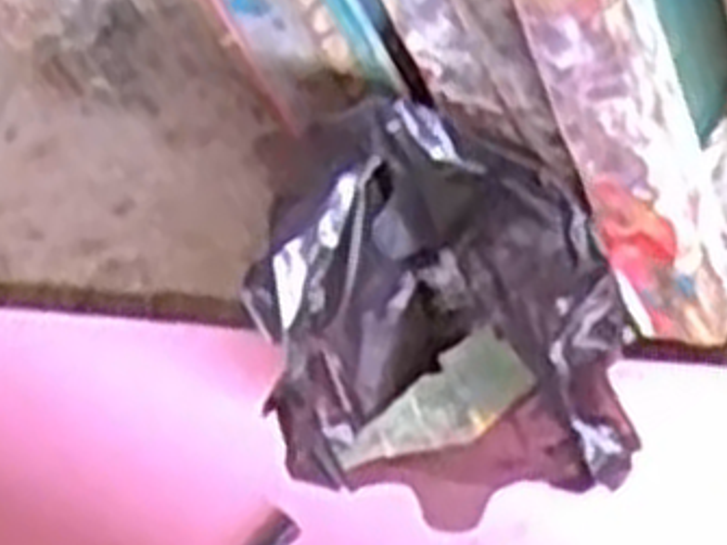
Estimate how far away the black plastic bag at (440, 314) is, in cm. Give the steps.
Edge pixels: (434, 109), (437, 531)
True span: about 16.0 cm
Apparent span = sqrt((437 - 434)^2 + (531 - 109)^2) = 422 px
Focal length: about 1700 px
Depth = focal length * true span / apparent span = 1700 * 16.0 / 422 = 64.5 cm
